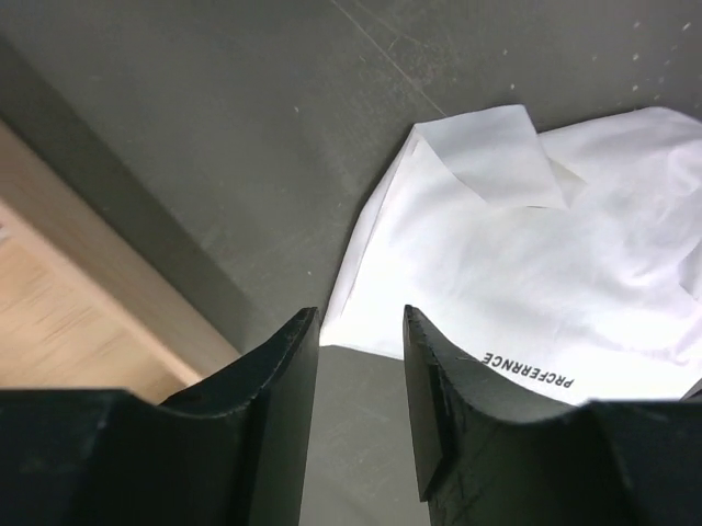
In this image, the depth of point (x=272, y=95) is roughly 0.189 meters.
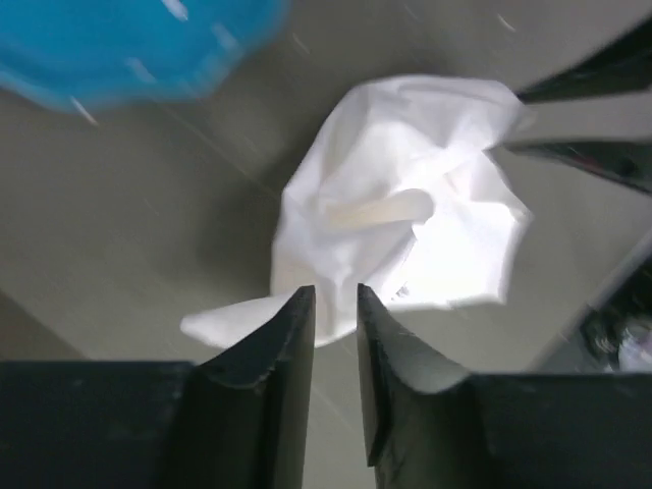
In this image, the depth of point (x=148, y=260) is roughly 0.210 meters.
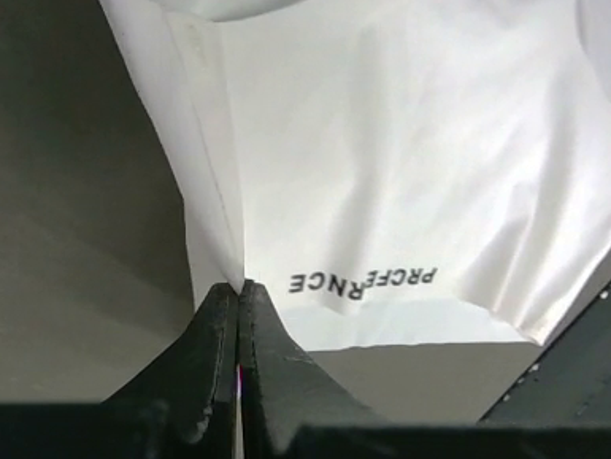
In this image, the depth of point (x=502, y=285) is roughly 0.302 meters.
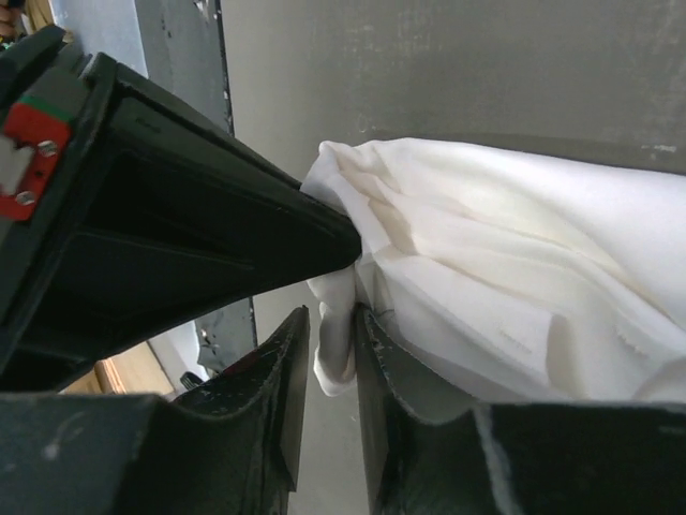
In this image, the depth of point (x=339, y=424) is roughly 0.200 meters.
